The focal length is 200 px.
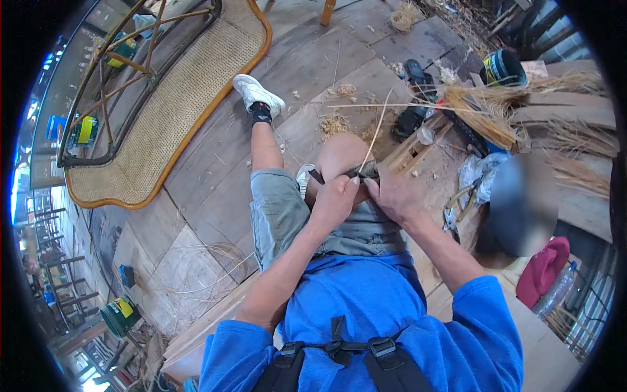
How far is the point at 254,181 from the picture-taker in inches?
20.52

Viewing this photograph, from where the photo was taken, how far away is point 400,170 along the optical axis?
560 mm

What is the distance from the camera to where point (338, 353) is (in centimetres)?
20.1

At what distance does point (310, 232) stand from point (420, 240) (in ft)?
0.62

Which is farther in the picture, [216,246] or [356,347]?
[216,246]

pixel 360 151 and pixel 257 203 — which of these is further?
pixel 257 203

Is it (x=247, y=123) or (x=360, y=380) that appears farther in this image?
(x=247, y=123)

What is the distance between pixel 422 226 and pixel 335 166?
0.20 metres

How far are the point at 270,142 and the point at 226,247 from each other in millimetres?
507

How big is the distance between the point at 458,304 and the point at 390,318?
129mm

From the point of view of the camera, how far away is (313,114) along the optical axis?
0.77 metres

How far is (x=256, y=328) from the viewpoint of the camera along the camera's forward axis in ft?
0.88

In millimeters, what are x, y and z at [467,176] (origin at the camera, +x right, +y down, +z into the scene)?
(436, -77, 472)

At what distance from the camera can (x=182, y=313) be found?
2.889ft

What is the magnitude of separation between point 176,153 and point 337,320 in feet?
3.15

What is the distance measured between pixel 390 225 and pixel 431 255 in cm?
11.3

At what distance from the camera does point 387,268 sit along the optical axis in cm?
33.8

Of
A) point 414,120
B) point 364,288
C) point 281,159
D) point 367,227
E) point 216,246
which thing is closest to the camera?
point 364,288

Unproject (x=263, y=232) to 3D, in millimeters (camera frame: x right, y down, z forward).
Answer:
(-134, 74, 470)

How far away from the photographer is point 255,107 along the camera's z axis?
2.170 ft

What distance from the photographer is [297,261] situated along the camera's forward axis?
0.32 meters

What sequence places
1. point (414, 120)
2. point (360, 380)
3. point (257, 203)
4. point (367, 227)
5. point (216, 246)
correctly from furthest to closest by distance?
point (216, 246), point (414, 120), point (257, 203), point (367, 227), point (360, 380)

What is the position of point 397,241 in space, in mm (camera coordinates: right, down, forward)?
(163, 81, 390)
